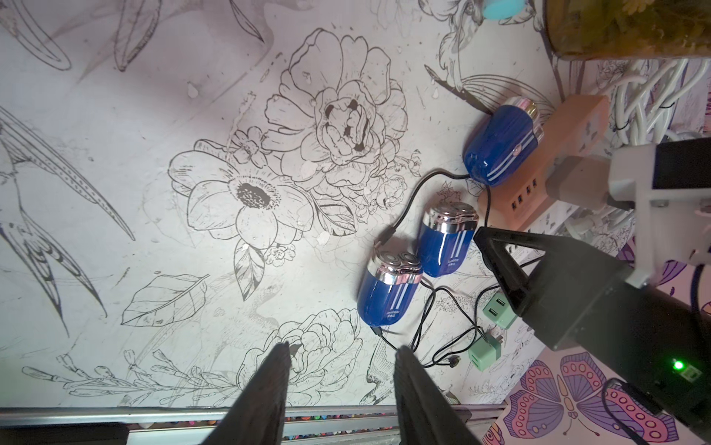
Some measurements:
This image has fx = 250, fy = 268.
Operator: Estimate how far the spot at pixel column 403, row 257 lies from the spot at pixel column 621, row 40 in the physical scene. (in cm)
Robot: 24.6 cm
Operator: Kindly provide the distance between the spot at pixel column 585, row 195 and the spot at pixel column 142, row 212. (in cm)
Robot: 36.8 cm
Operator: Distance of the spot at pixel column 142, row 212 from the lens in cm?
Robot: 15.0 cm
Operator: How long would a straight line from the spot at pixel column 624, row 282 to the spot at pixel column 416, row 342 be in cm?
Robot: 22.8 cm
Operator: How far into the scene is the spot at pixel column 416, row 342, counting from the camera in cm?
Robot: 33.7 cm
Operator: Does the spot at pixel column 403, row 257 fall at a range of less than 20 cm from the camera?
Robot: no
